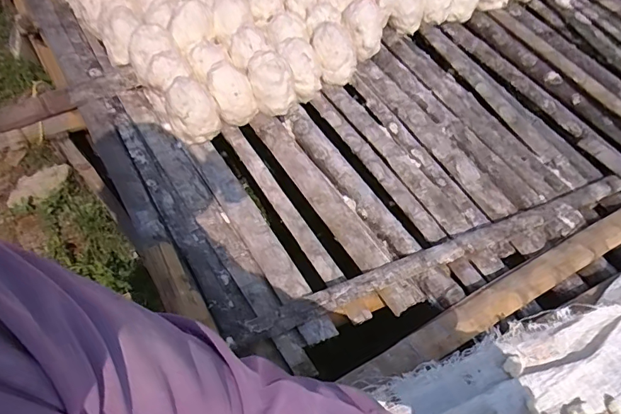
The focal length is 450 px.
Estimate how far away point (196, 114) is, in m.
0.743
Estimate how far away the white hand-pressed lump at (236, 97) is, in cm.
82.0
